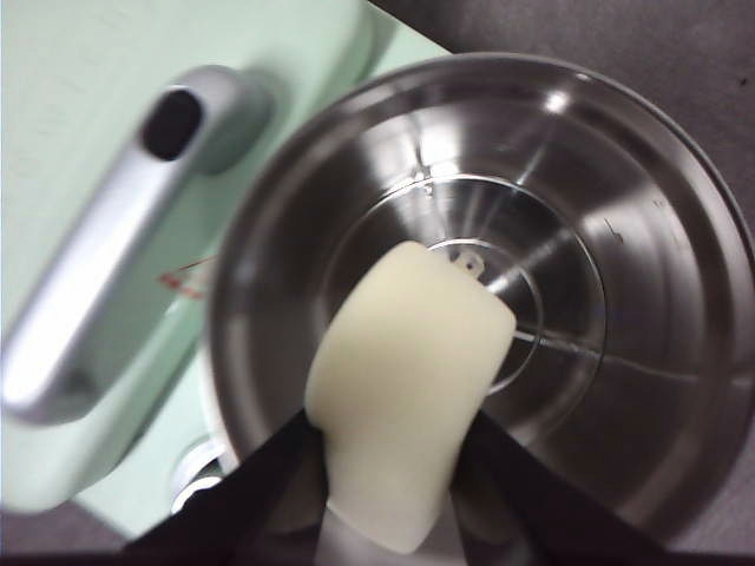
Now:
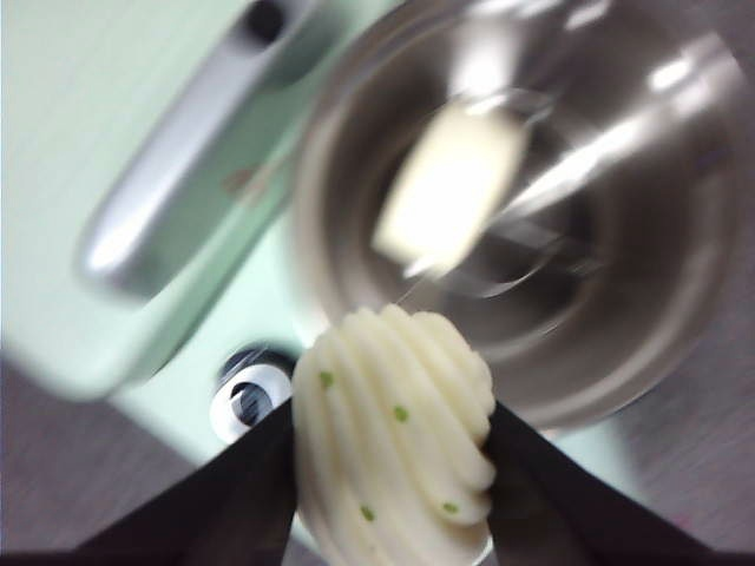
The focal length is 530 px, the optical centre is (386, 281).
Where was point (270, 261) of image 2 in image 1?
hidden
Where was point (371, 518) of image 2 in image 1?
out of view
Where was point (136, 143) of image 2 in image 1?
[60, 240]
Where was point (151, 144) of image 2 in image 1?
[58, 267]
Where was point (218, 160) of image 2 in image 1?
[148, 261]
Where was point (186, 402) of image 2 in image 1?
[146, 499]
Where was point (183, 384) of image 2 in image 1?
[141, 480]
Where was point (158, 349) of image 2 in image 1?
[107, 453]
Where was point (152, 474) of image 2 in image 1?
hidden
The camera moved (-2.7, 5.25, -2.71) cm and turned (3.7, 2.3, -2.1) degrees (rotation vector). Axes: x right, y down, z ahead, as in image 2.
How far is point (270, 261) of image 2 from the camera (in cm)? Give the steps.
In image 1: hidden, so can't triangulate
Estimated depth ≈ 26.5 cm
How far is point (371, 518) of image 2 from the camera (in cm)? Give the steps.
In image 1: out of view, so can't triangulate
Estimated depth ≈ 10.0 cm
